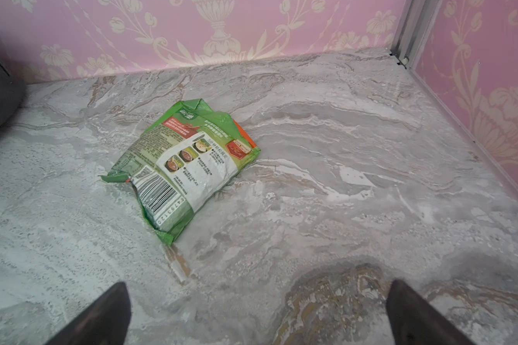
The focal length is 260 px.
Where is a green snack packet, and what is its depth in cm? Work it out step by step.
Position in the image: (196, 148)
Endpoints: (141, 204), (229, 115)
Apparent size = √((229 - 141)² + (204 - 115)²) = 125 px
Actual size ≈ 13.3 cm
Distance from the camera = focal length × actual size / apparent size = 260 × 13.3 / 125 = 27.7 cm
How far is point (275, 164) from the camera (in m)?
0.289
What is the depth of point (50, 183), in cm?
28.9
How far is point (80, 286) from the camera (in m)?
0.215
